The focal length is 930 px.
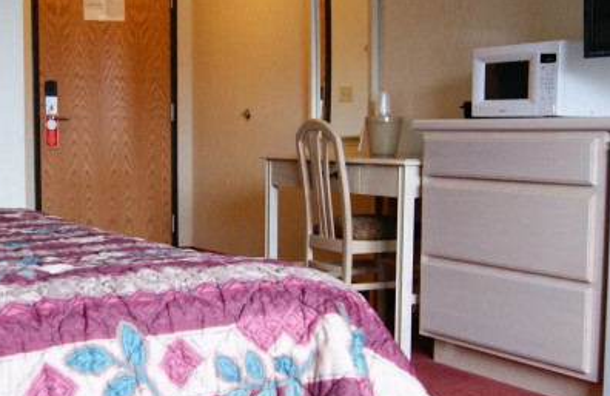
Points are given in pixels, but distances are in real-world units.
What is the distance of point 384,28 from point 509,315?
70.1 inches

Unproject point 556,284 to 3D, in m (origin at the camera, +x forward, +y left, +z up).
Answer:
(2.96, -0.77, -0.27)

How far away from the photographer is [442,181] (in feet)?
11.2

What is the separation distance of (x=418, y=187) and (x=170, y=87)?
120 inches

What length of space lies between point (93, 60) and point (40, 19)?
419 mm

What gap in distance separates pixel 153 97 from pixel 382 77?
221cm

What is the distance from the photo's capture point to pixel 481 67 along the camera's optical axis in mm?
3400

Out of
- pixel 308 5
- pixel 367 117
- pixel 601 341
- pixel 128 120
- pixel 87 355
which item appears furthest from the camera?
pixel 128 120

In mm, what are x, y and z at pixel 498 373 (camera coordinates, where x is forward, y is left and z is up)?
(3293, -665, -608)

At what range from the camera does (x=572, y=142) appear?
2.88 meters

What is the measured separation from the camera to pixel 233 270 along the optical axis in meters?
1.45

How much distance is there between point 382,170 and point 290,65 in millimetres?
1699

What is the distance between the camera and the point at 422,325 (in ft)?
11.5

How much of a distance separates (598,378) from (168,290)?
1.90 m

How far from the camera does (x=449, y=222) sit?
3352 mm

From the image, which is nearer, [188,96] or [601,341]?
[601,341]

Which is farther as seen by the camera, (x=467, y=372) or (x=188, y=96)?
(x=188, y=96)

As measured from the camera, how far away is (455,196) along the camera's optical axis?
332cm

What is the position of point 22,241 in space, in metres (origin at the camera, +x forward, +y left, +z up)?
(1.88, 0.58, -0.09)

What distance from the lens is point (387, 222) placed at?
12.5 feet

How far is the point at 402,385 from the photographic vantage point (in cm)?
144

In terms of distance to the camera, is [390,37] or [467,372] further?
[390,37]

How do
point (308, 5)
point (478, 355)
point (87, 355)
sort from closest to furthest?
point (87, 355) < point (478, 355) < point (308, 5)
